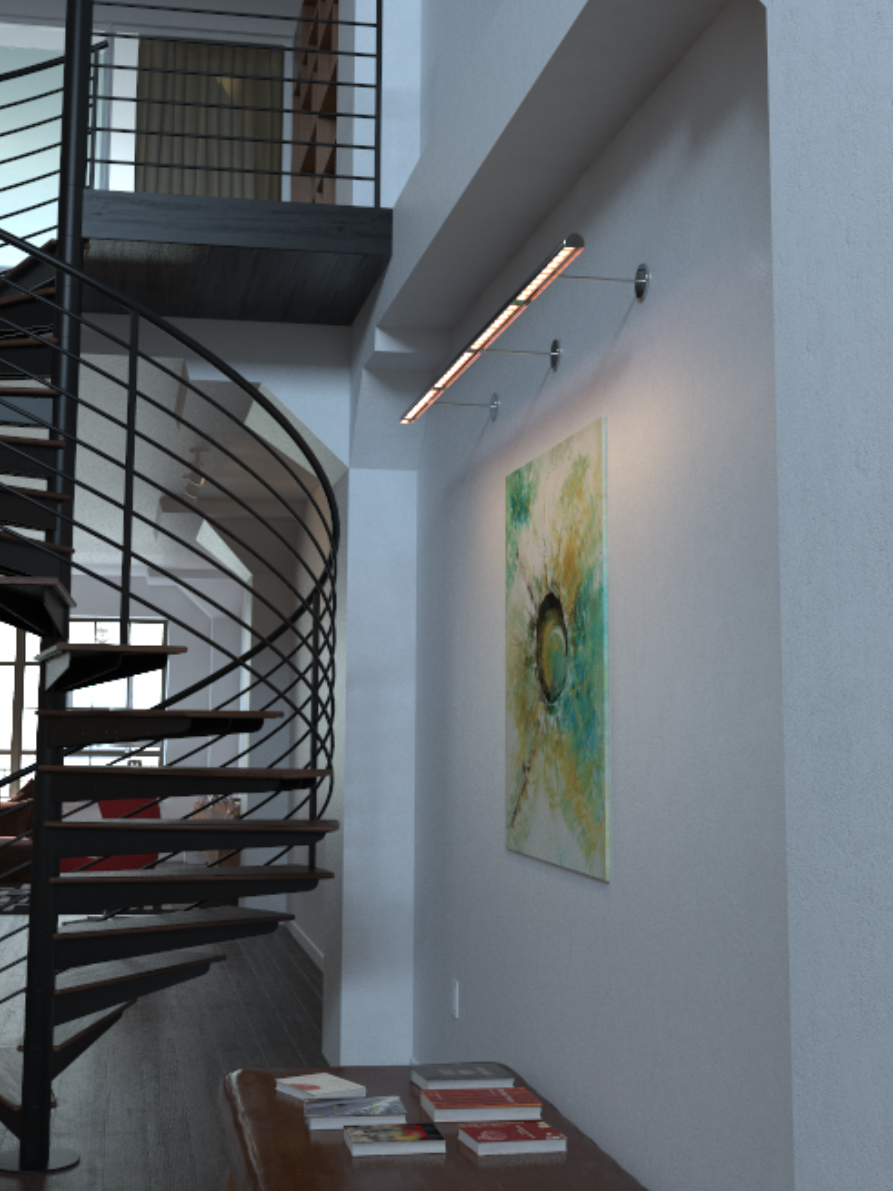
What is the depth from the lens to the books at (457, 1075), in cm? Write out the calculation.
Edges: (410, 1078), (515, 1075)
True span across the line of sight ≈ 29.5 cm
Apparent span = √((515 − 410)² + (1078 − 1075)²) = 105 px
Focal length ≈ 1610 px
Distance from the camera = focal length × true span / apparent span = 1610 × 29.5 / 105 = 452.3 cm
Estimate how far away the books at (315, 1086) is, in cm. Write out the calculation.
Edges: (276, 1091), (362, 1085)
True span across the line of sight ≈ 23.5 cm
Apparent span = √((362 − 276)² + (1091 − 1085)²) = 86 px
Distance from the camera = focal length × true span / apparent span = 1610 × 23.5 / 86 = 439.9 cm
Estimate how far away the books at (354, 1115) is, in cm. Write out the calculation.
Edges: (304, 1116), (405, 1108)
True span across the line of sight ≈ 25.8 cm
Apparent span = √((405 − 304)² + (1116 − 1108)²) = 101 px
Distance from the camera = focal length × true span / apparent span = 1610 × 25.8 / 101 = 411.3 cm
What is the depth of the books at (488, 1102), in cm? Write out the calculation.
Edges: (420, 1107), (541, 1102)
True span across the line of sight ≈ 31.4 cm
Apparent span = √((541 − 420)² + (1107 − 1102)²) = 121 px
Distance from the camera = focal length × true span / apparent span = 1610 × 31.4 / 121 = 417.8 cm
